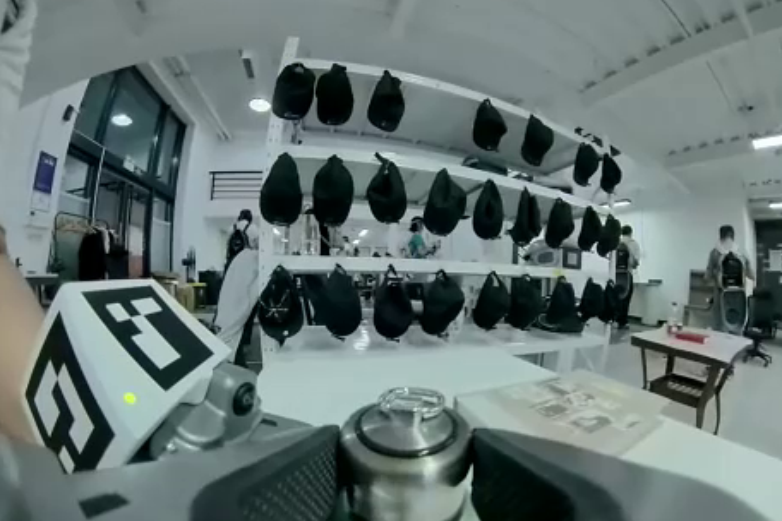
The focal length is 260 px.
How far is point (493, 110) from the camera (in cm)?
97.4
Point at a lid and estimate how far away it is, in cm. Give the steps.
Position in the image: (410, 422)
Endpoints: (355, 422), (455, 422)
Size in pixels = 455 - 355 = 100 px
Real size ≈ 4.2 cm
Distance from the camera = focal length · real size / size in pixels = 260 · 4.2 / 100 = 10.9 cm
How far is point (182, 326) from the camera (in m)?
0.10
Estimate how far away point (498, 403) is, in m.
0.31
